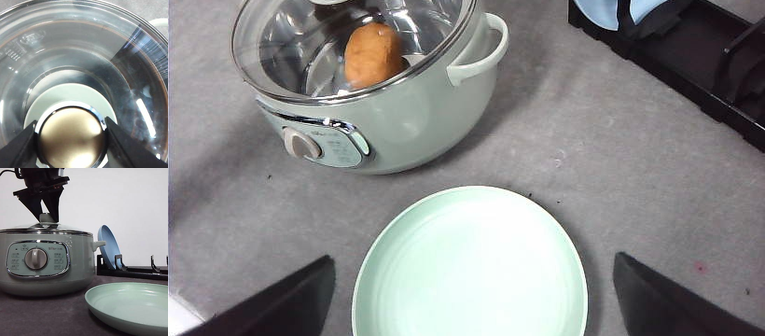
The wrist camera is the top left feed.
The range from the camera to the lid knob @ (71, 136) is 104 millimeters.
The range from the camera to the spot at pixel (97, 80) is 277 millimeters.
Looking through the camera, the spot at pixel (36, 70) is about 254 millimeters away.
